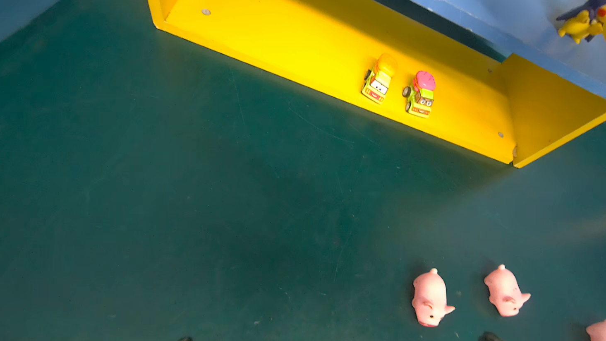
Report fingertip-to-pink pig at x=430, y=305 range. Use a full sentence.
Right now, the pink pig at x=430, y=305 is 194 millimetres from the gripper tips.

